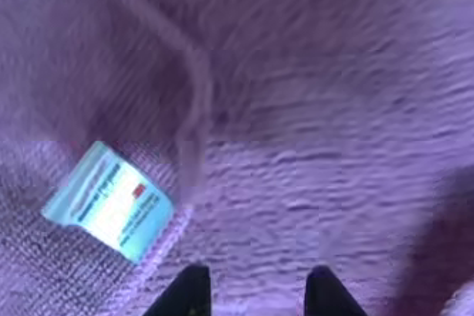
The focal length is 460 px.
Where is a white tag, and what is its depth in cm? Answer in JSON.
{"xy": [110, 198], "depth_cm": 12.7}
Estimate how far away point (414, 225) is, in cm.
12.9
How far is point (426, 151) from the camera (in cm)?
12.5
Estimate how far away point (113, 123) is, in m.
0.125
